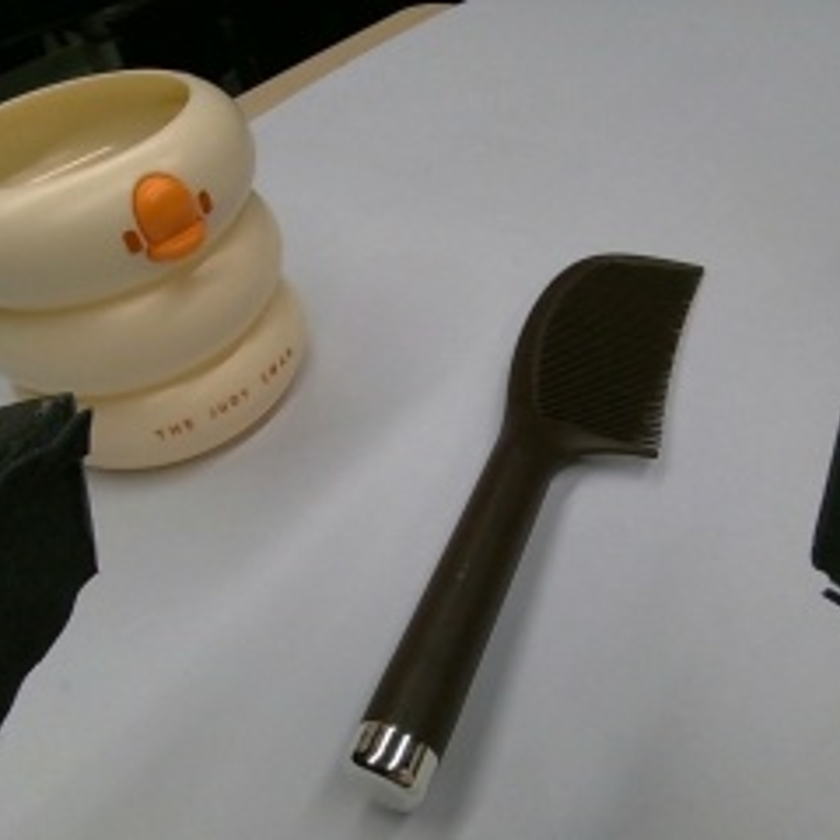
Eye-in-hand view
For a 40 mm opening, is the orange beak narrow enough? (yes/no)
Yes.

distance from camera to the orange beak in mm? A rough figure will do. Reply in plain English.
Maybe 192 mm.

